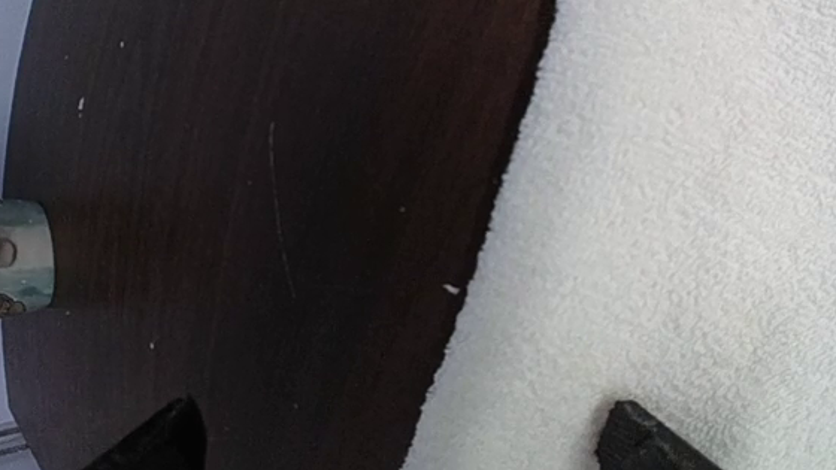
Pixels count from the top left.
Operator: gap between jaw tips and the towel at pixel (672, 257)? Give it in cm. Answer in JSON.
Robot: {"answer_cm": 6.5}
